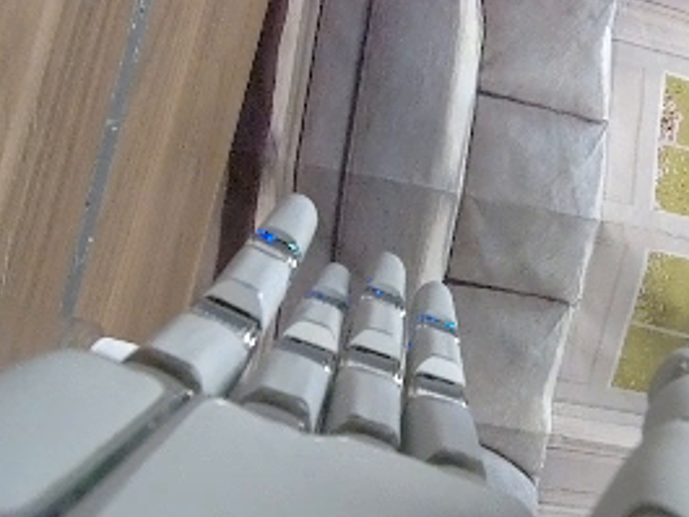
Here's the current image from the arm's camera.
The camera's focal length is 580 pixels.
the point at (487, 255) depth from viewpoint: 61.0 centimeters
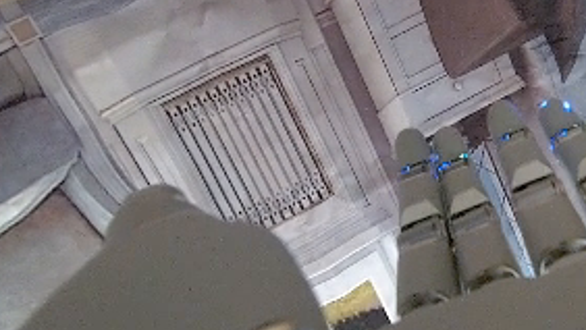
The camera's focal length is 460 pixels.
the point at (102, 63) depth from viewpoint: 62.3 centimeters
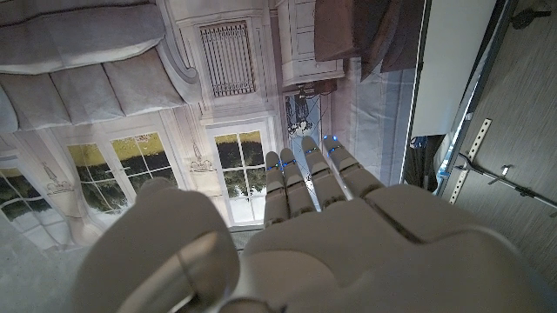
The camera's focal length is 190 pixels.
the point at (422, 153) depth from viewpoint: 181.0 centimeters
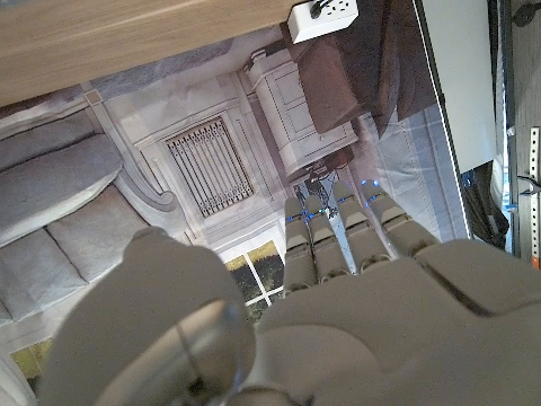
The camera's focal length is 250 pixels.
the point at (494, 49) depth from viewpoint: 135.0 centimeters
